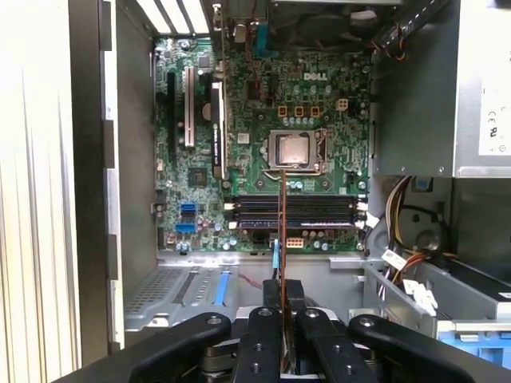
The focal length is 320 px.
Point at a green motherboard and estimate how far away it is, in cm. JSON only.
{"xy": [297, 103], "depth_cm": 35.8}
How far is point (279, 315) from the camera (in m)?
0.12
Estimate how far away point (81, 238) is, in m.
0.21
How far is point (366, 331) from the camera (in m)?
0.10
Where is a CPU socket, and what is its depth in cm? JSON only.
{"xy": [295, 151], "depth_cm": 35.7}
